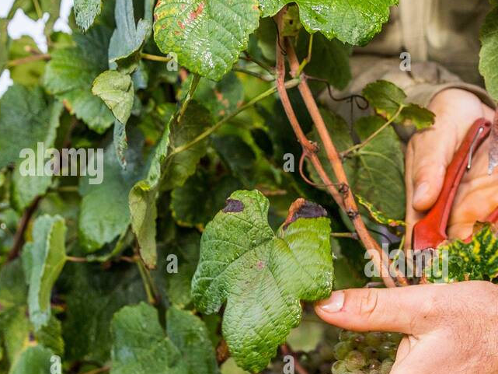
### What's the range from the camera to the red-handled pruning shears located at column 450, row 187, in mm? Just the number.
695

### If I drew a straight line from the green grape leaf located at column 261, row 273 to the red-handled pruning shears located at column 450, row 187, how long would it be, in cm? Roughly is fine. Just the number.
14

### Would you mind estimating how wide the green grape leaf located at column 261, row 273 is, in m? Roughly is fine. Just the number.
0.07

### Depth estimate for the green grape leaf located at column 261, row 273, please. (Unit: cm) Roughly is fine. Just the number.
61

